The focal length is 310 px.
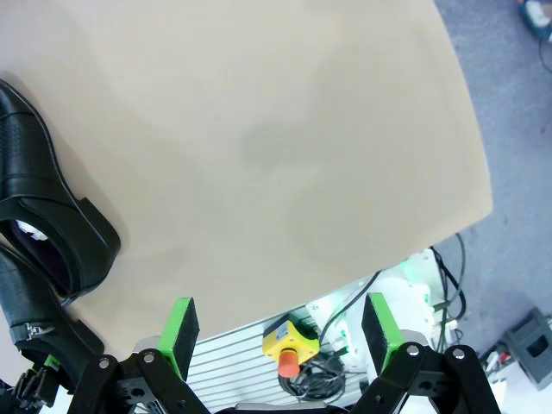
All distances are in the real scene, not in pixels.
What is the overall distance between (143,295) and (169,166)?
0.596 ft

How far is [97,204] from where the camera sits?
31.0cm

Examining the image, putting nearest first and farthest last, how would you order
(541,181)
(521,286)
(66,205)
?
(66,205)
(541,181)
(521,286)

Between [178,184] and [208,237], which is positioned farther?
[208,237]

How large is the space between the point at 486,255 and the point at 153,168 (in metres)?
1.689

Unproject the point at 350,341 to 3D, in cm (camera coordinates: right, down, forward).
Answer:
(12.6, 21.6, 49.0)

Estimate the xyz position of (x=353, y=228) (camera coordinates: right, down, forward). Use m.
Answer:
(0.082, 0.017, 0.326)

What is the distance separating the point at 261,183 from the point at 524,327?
2406 millimetres

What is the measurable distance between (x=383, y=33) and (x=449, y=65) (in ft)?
0.243

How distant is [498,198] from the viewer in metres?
1.253

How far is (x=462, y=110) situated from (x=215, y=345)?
1.953 ft

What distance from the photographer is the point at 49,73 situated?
241 mm

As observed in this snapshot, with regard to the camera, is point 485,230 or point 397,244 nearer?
point 397,244

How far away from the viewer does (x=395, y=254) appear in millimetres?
341

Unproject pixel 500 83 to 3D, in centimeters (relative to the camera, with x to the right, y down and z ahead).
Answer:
(96.5, -55.8, 101.8)

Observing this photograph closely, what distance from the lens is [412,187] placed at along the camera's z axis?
0.304 metres

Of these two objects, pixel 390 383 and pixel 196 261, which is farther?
pixel 196 261

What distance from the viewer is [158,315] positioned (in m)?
0.385

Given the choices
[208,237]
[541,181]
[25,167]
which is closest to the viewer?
[25,167]

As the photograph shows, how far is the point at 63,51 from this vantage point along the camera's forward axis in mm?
233

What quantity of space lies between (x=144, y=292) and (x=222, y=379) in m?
0.419

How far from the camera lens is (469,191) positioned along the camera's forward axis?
0.306 meters

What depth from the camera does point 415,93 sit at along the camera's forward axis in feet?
0.854
